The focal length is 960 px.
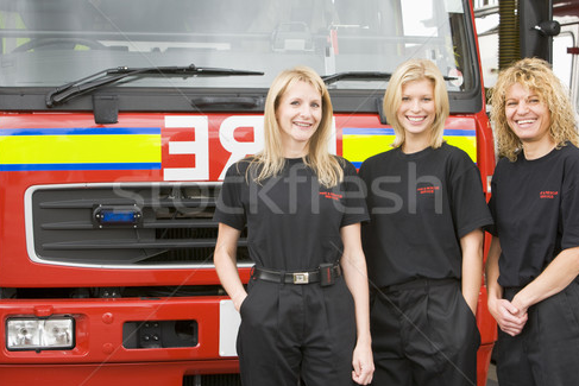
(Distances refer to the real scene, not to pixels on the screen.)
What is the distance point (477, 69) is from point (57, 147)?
1.90 m

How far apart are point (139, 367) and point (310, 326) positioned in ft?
3.47

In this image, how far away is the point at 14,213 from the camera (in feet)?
12.6

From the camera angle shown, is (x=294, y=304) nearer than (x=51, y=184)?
Yes

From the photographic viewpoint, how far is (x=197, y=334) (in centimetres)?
392

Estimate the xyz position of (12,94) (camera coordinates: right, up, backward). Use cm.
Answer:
(-113, 40, -388)

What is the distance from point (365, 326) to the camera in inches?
127

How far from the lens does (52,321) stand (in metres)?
3.82

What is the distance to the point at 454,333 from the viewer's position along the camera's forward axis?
10.5 feet

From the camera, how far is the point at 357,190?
3.33 m

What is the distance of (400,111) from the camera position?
3319mm

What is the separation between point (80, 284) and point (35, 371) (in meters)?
0.39

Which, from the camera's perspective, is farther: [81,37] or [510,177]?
[81,37]

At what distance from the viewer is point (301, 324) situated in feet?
10.4

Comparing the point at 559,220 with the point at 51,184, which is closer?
the point at 559,220

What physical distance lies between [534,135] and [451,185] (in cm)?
32

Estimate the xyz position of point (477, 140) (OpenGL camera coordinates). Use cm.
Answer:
(83, 23, -423)

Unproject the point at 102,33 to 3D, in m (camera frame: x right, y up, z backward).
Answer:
(-0.80, 0.68, -4.07)

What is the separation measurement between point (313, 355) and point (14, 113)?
161 cm

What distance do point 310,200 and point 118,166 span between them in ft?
3.30

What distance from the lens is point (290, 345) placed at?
3.17 m
